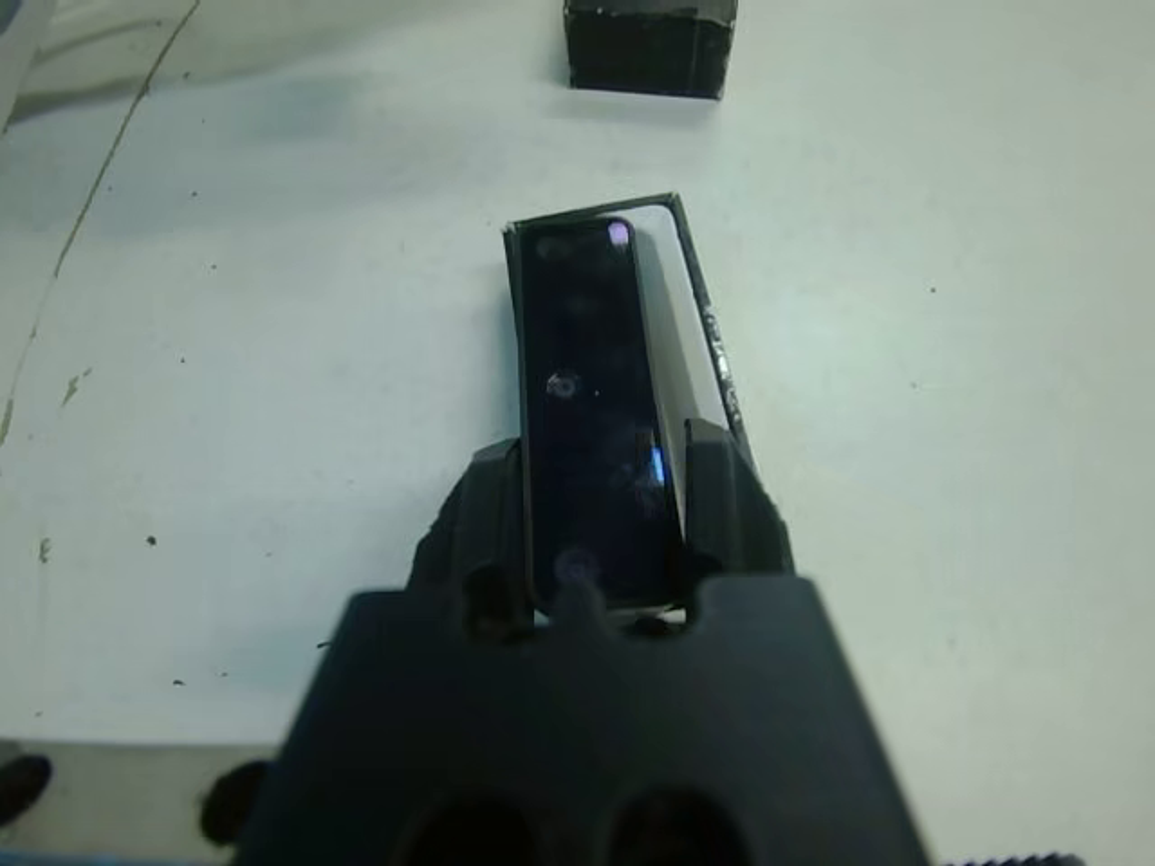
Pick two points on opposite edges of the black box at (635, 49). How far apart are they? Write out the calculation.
Real size ≈ 5.3 cm
Endpoints: (569, 49), (729, 49)
Size in the image = 729 - 569 = 160 px
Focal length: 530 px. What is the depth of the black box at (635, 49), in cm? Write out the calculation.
Distance = focal length · real size / size in the image = 530 · 5.3 / 160 = 17.6 cm
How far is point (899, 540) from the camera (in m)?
0.139
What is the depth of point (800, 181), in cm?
17.7
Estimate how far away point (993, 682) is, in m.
0.127
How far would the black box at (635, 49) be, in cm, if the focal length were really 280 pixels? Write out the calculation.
Distance = focal length · real size / size in the image = 280 · 5.3 / 160 = 9.3 cm
